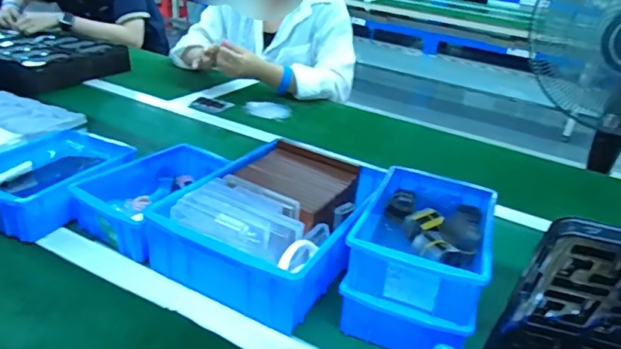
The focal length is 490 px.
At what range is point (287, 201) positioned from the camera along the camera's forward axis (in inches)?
23.46

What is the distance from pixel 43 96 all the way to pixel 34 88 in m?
0.060

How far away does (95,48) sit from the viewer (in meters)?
1.237

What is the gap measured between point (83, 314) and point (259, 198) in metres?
0.225

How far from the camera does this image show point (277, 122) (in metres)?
1.098

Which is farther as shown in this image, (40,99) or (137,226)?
(40,99)

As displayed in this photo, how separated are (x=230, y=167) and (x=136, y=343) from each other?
0.263 meters

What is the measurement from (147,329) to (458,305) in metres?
0.309

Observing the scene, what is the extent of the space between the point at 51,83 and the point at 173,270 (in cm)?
78.3

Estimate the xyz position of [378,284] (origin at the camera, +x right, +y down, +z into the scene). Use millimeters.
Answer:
(67, 107, 474)

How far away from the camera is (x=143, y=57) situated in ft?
4.308

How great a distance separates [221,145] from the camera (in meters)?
1.225

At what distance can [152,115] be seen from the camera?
1174 mm

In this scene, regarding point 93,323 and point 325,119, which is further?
point 325,119

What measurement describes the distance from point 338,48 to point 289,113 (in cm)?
26.2

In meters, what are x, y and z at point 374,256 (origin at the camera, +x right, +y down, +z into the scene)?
(0.061, 0.078, 0.463)

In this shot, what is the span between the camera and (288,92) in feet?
4.003

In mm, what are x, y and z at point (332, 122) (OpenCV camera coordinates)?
(51, -121, 1114)

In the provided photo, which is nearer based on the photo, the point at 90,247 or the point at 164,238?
the point at 164,238

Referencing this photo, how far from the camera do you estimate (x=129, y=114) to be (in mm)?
1154

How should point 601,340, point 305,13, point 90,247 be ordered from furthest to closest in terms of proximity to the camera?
point 305,13
point 90,247
point 601,340

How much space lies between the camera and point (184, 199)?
1.898 ft

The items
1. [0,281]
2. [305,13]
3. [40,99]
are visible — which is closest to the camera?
[0,281]
